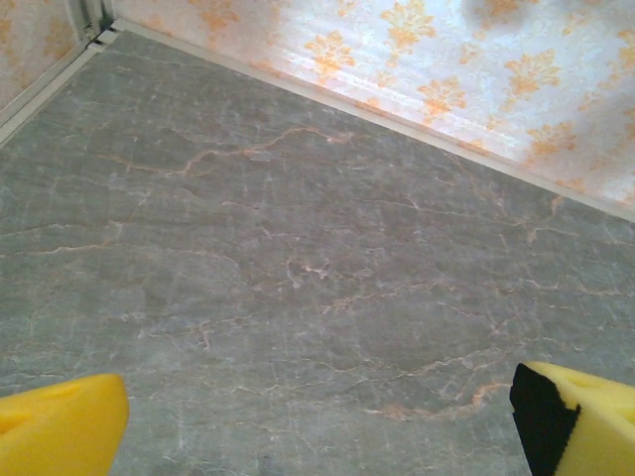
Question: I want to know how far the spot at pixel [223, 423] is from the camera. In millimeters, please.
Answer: 265 mm from the camera.

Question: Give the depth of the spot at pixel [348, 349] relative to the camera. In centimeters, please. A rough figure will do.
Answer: Approximately 31 cm.

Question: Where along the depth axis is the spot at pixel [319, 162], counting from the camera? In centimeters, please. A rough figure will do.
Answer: About 41 cm from the camera.

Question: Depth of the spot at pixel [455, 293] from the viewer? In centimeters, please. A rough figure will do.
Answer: It's about 36 cm away.

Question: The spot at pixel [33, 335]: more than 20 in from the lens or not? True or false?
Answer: false

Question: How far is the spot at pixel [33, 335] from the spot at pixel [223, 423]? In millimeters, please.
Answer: 144 mm

